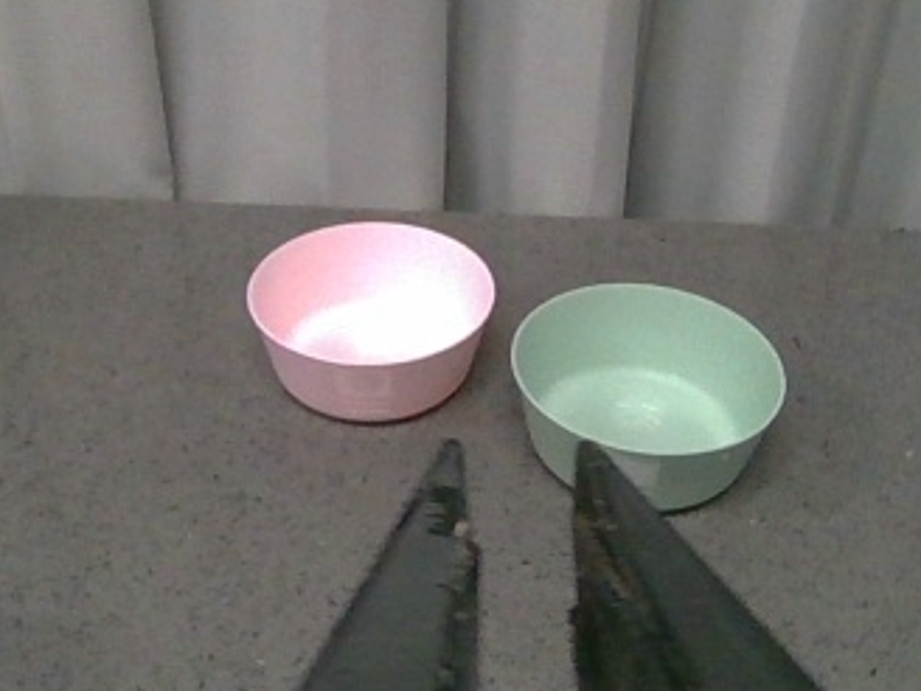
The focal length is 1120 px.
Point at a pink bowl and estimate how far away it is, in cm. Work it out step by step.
Pixel: (372, 316)
Endpoints: (254, 321), (484, 321)
Size in the image = 484 − 254 = 230 px
Physical size ≈ 11.4 cm
Distance = focal length × physical size / size in the image = 1120 × 11.4 / 230 = 55.5 cm
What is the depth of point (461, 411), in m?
0.538
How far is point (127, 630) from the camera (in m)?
0.429
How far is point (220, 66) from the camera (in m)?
0.675
